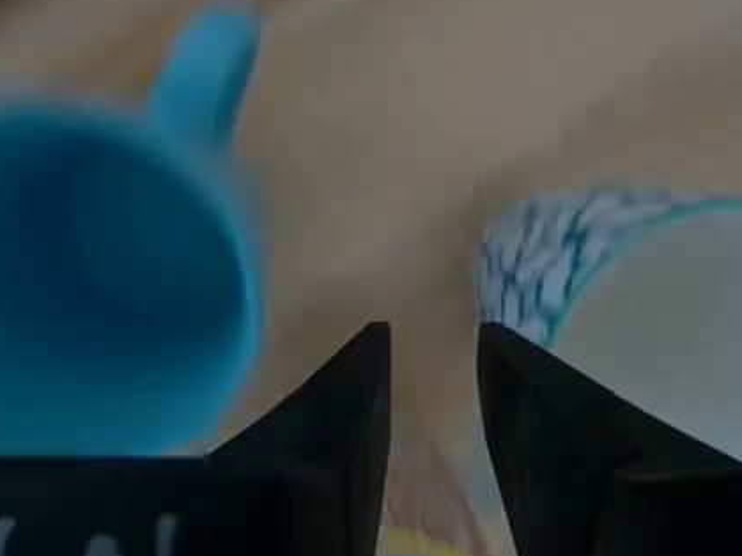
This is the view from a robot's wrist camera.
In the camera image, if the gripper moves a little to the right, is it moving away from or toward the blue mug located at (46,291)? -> away from
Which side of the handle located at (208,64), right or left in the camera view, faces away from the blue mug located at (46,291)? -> right
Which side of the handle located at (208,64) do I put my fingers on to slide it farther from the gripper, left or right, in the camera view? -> right
